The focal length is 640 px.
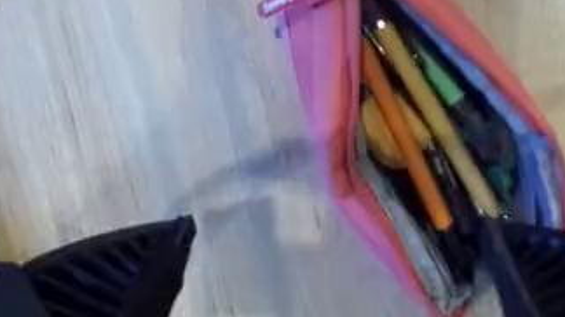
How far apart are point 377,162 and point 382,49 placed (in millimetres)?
59

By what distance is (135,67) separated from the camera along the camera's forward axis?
379 mm

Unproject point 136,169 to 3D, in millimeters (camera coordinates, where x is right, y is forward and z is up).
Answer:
(-85, 384, -7)

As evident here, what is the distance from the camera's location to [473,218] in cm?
33.2

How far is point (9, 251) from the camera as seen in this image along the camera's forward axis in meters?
0.398

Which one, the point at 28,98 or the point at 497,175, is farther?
the point at 28,98

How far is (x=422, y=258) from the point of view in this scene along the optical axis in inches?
12.22

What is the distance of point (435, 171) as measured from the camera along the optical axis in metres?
0.329

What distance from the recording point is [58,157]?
15.30 inches

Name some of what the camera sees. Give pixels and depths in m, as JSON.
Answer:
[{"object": "bag", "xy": [351, 133], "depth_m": 0.293}]

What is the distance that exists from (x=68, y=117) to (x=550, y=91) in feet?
0.918

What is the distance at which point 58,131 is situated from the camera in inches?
15.25

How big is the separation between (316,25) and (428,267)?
0.130 metres

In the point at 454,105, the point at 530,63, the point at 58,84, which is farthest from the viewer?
the point at 58,84

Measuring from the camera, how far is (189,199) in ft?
1.255

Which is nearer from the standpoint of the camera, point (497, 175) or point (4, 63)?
point (497, 175)

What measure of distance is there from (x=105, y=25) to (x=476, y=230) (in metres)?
0.240

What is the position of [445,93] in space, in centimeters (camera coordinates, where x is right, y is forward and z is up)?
(8.3, 32.0, 3.3)
